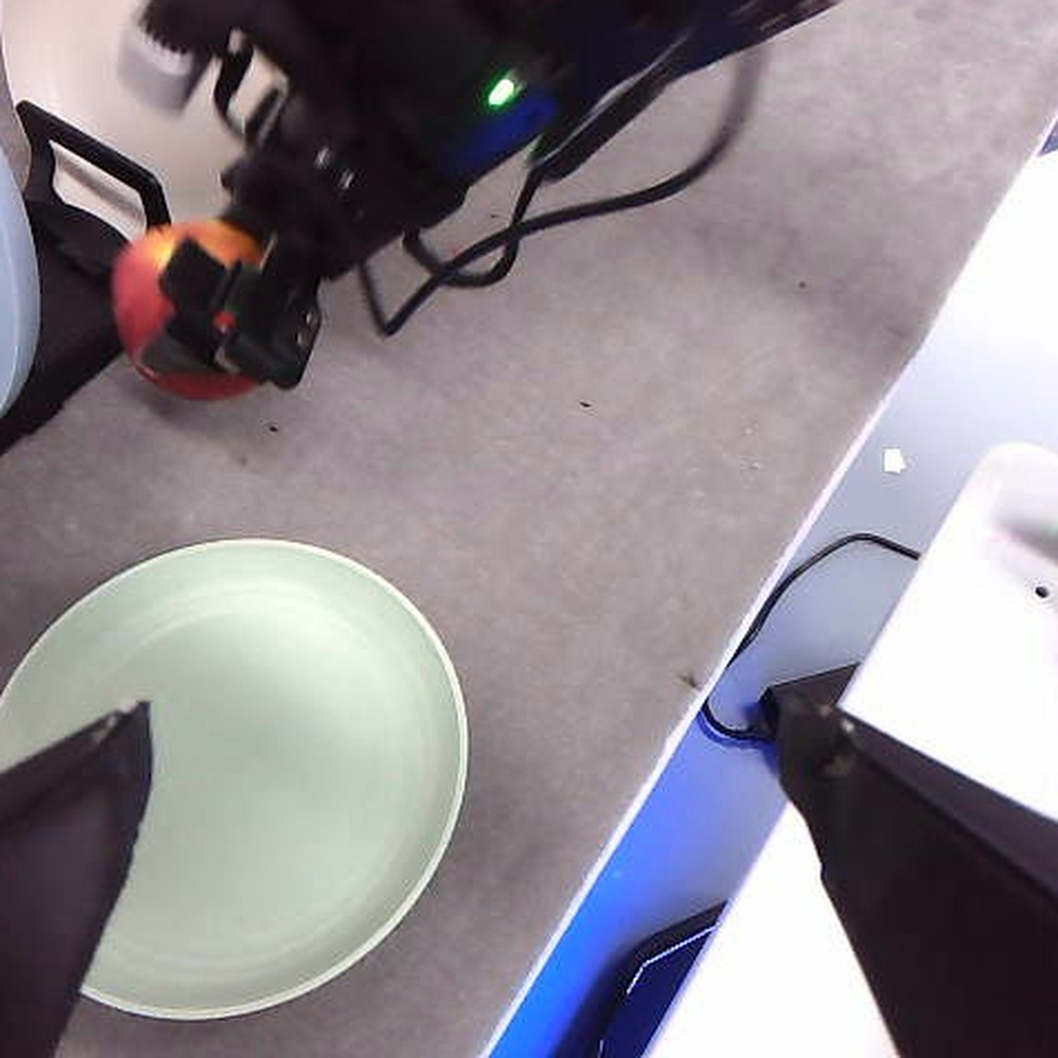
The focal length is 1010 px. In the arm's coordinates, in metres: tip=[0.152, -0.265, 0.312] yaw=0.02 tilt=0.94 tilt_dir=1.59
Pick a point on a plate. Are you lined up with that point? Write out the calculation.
Plate: pixel (301, 685)
Going straight down, the gripper lands at: (481, 1041)
Gap right in the image ≈ -0.081 m
Gap up in the image ≈ 0.145 m
Image right, in the arm's axes = (cos(yaw), sin(yaw)) = (cos(0.02), sin(0.02)) = (1.000, 0.020)
Image up, in the arm's axes = (-sin(yaw), cos(yaw)) = (-0.020, 1.000)
Move = gap right · image right + gap up · image up = -0.081 · (1.000, 0.020) + 0.145 · (-0.020, 1.000) = (-0.084, 0.143) m
Target = tip + move = (0.152, -0.265) + (-0.084, 0.143) = (0.068, -0.122) m
Distance to move = √((-0.084)² + 0.143²) = 0.166 m
Lined up (within 0.02 m)? 0.166 ≥ 0.02, so no
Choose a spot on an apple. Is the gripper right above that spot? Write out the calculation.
Apple: pixel (141, 307)
Going straight down, the gripper lands at: (481, 1041)
Gap right in the image ≈ -0.128 m
Gap up in the image ≈ 0.236 m
Image right, in the arm's axes = (cos(yaw), sin(yaw)) = (cos(0.02), sin(0.02)) = (1.000, 0.020)
Image up, in the arm's axes = (-sin(yaw), cos(yaw)) = (-0.020, 1.000)
Move = gap right · image right + gap up · image up = -0.128 · (1.000, 0.020) + 0.236 · (-0.020, 1.000) = (-0.133, 0.233) m
Target = tip + move = (0.152, -0.265) + (-0.133, 0.233) = (0.019, -0.032) m
Distance to move = √((-0.133)² + 0.233²) = 0.268 m
Lined up (within 0.02 m)? 0.268 ≥ 0.02, so no
